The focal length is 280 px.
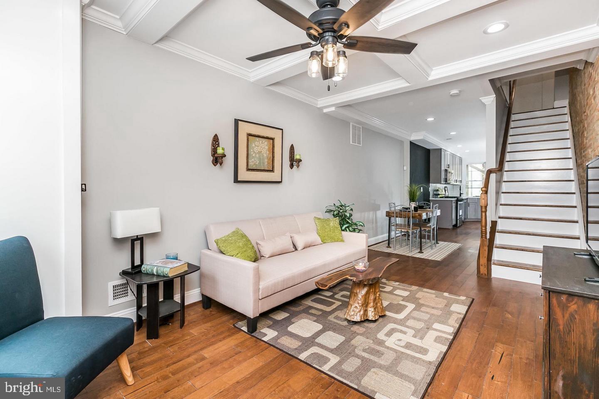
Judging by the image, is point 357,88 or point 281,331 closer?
point 281,331

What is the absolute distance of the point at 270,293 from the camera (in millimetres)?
2553

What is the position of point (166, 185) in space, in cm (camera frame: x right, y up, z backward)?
(-134, 14, -280)

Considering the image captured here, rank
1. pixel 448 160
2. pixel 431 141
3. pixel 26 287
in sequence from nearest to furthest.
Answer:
pixel 26 287, pixel 431 141, pixel 448 160

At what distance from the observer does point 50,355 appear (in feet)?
4.32

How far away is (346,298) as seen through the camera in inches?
125

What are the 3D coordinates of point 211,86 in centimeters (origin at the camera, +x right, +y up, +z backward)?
(-99, 128, -315)

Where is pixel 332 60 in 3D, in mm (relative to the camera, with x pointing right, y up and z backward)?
(200, 839, -1688)

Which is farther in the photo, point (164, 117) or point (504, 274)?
point (504, 274)

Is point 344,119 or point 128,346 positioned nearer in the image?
point 128,346

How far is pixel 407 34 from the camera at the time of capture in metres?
2.63

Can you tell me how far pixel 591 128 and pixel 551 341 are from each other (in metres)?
3.43

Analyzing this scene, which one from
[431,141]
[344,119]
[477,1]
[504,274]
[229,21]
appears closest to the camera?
[477,1]

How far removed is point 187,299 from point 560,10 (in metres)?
4.30

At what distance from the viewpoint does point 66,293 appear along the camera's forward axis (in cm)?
206

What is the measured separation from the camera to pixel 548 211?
429 centimetres

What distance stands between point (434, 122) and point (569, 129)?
2264 millimetres

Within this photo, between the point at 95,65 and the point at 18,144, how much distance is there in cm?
90

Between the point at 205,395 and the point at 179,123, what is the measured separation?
7.86ft

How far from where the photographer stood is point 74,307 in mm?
2094

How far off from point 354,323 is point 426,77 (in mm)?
2911

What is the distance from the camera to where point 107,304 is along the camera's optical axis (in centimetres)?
245

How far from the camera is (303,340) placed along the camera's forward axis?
7.57ft
